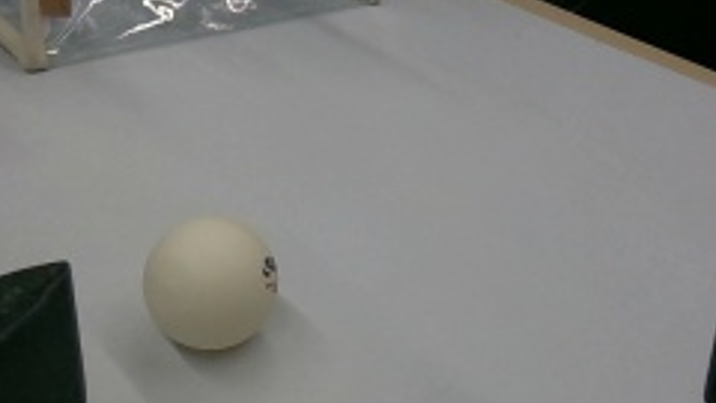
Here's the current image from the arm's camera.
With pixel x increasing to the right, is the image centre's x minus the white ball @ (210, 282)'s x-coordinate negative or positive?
positive
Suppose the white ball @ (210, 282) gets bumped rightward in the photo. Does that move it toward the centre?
yes
